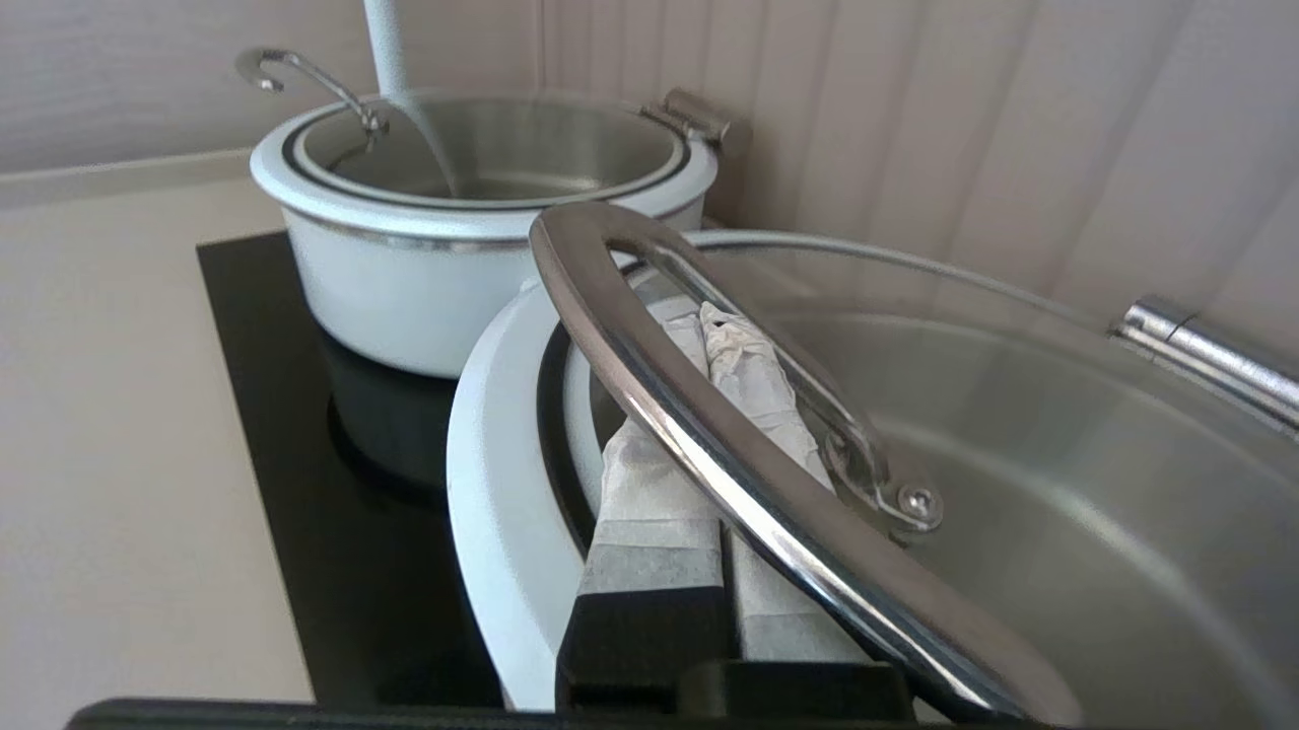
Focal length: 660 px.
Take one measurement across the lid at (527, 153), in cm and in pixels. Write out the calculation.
True size ≈ 28.0 cm
Edges: (292, 153), (684, 153)
Size in the image = 684 - 292 = 392 px
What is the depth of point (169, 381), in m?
0.44
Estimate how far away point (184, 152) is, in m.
0.73
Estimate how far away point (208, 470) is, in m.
0.38
